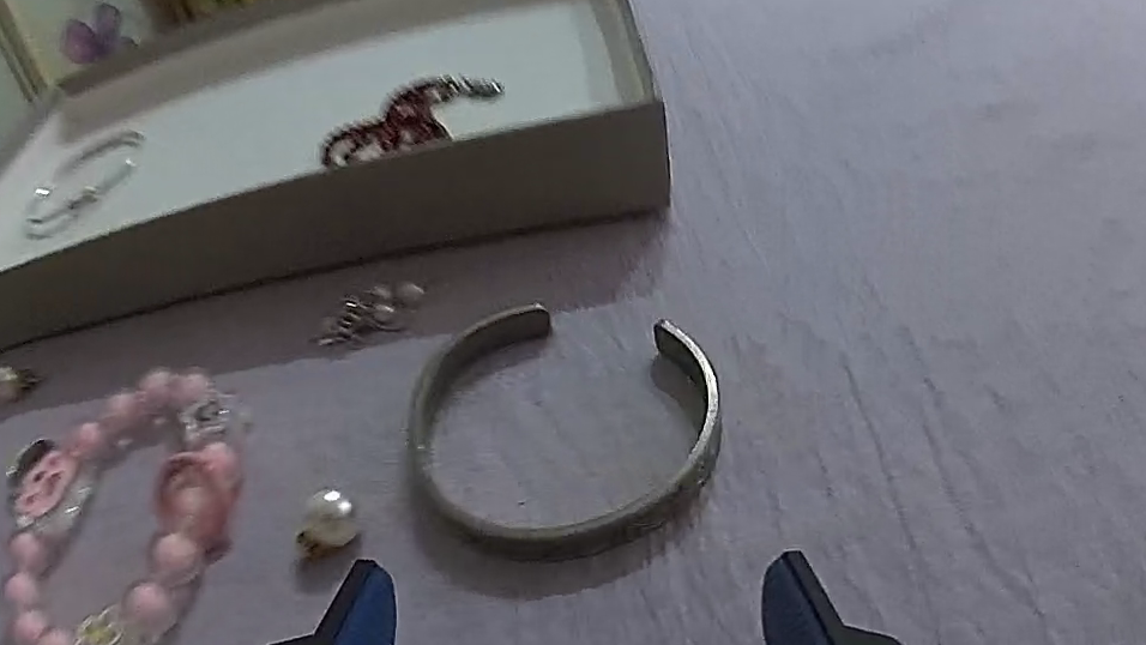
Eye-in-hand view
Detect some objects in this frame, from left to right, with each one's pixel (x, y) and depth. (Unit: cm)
silver bracelet: [48, 215], 27.8 cm
silver earring: [329, 524], 14.6 cm
silver earring: [379, 308], 18.9 cm

